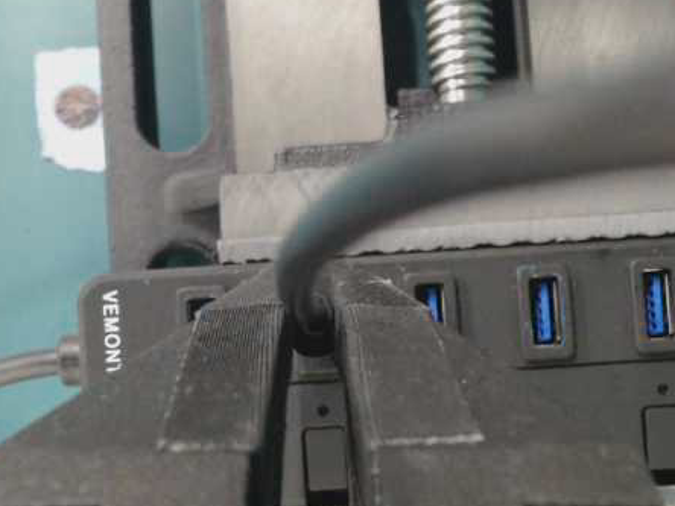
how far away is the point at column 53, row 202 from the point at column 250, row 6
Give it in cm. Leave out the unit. 6.9
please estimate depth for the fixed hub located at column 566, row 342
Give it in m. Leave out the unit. 0.179
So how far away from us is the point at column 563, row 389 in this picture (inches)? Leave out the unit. 7.1
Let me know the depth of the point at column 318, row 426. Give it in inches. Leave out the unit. 7.0
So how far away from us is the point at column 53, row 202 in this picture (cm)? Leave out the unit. 23.9
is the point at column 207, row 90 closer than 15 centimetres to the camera No.
